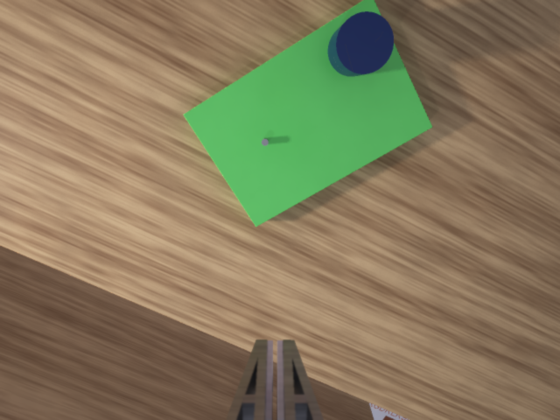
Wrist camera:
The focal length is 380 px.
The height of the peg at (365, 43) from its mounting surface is 4 cm.
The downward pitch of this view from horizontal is 73°.
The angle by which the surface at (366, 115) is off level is 0°.
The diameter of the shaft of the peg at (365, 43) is 4 cm.
